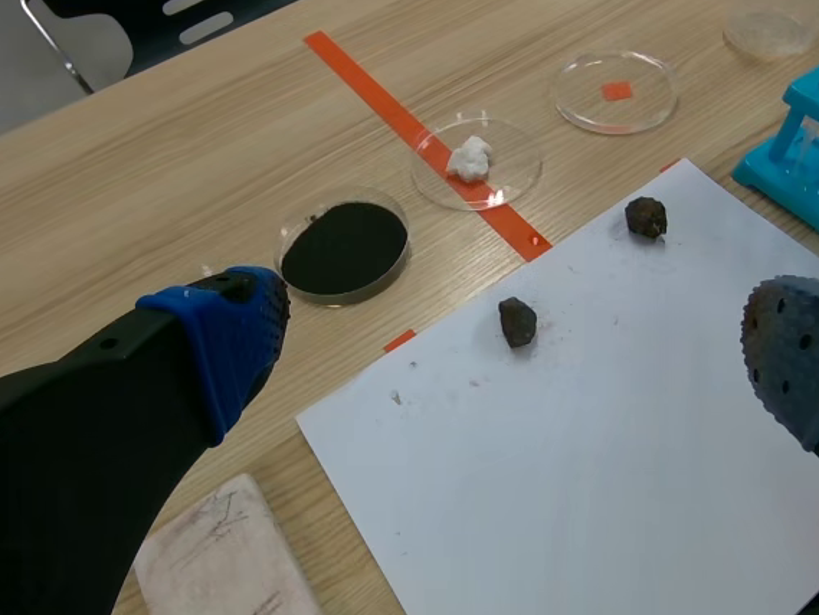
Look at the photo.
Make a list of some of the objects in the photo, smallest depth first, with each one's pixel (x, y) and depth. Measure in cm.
1. dark brown rock: [518, 321]; 30.5 cm
2. dark brown rock: [646, 216]; 33.7 cm
3. black powder: [350, 247]; 36.5 cm
4. clear petri dish: [343, 247]; 36.6 cm
5. white cotton ball: [469, 162]; 38.3 cm
6. clear petri dish: [516, 159]; 39.8 cm
7. clear petri dish: [623, 91]; 42.6 cm

